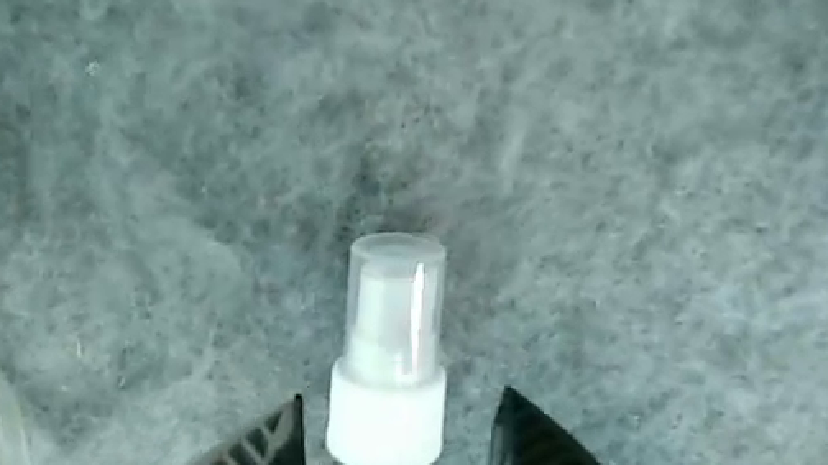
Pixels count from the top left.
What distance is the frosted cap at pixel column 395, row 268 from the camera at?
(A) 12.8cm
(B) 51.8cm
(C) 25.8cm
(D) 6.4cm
A
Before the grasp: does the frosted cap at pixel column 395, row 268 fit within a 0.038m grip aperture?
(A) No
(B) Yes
B
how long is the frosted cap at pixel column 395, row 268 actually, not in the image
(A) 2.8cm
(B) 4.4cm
A
